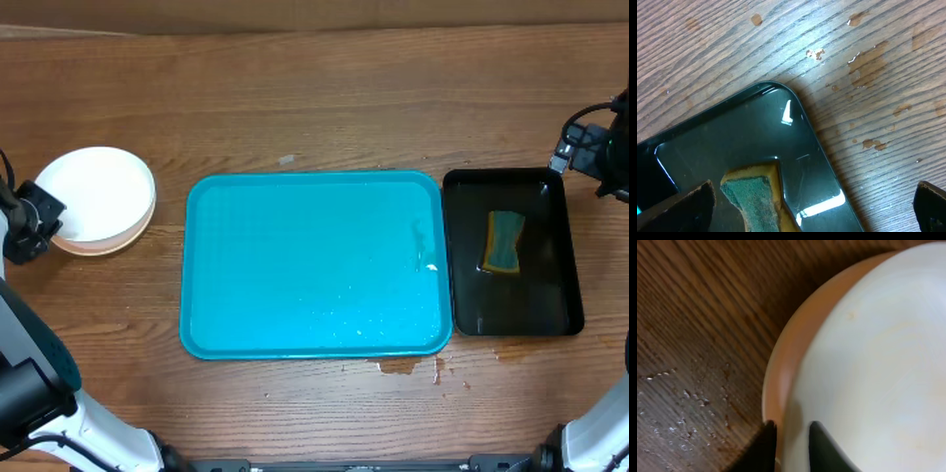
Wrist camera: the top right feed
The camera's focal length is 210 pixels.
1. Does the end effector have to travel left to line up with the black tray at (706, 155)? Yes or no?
yes
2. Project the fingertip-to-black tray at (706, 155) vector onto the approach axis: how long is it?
about 11cm
